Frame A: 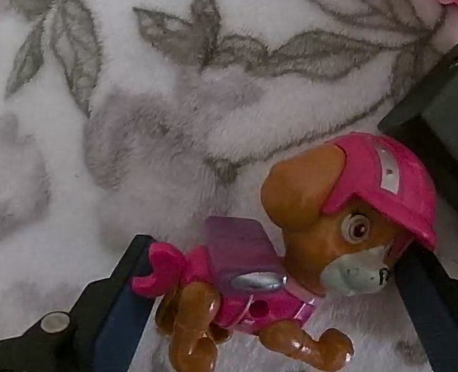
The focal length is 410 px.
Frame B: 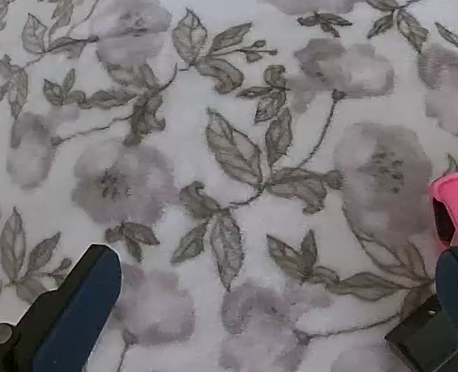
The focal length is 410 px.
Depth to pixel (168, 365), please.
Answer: roughly 21.9 centimetres
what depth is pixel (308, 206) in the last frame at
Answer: roughly 23.2 centimetres
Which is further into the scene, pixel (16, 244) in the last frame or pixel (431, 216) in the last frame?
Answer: pixel (16, 244) in the last frame
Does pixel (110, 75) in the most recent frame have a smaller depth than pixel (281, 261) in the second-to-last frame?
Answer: no
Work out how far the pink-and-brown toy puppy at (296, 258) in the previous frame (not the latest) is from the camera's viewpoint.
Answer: roughly 9.3 centimetres
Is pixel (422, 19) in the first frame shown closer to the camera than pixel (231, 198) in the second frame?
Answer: yes
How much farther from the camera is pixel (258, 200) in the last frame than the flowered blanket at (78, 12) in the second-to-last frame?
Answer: 11.0 centimetres
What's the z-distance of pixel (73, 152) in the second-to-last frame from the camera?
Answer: roughly 12.9 centimetres
